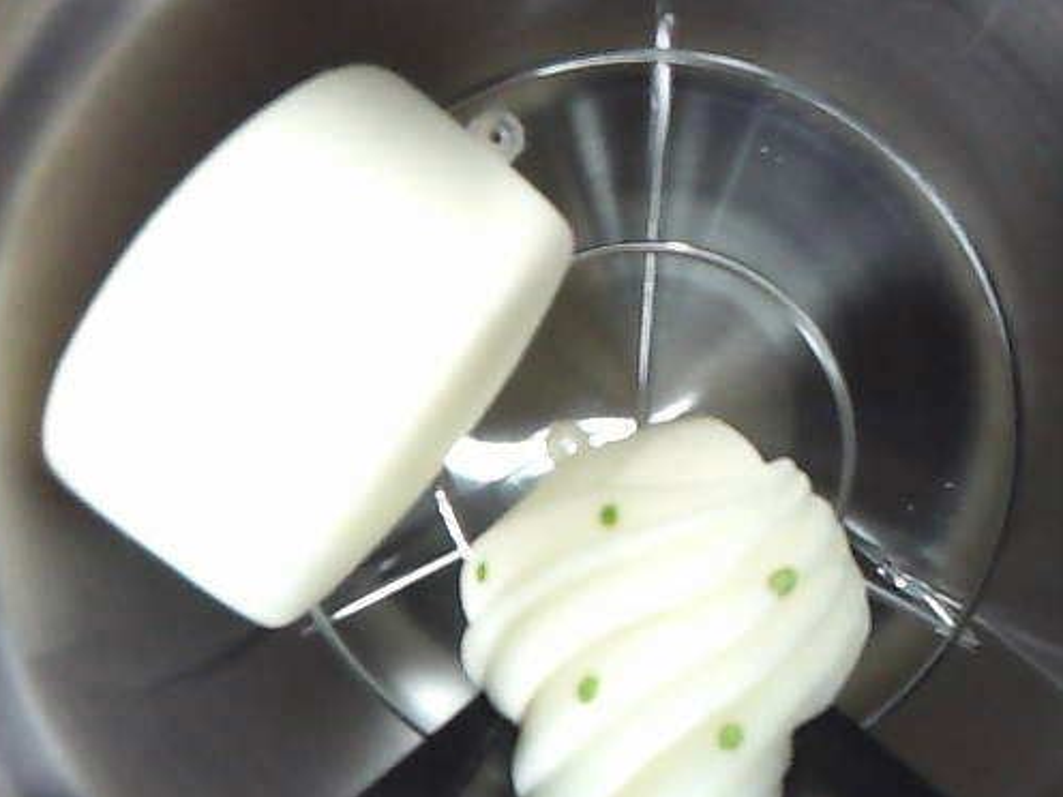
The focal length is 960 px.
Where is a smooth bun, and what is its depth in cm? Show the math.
Location: (303, 337)
Edges: (142, 545), (460, 125)
Apparent span = √((460 - 142)² + (545 - 125)²) = 527 px
Actual span ≈ 5.7 cm
Depth = focal length × actual span / apparent span = 960 × 5.7 / 527 = 10.4 cm
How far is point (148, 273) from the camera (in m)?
0.095
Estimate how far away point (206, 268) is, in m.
0.095
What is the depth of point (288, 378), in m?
0.097
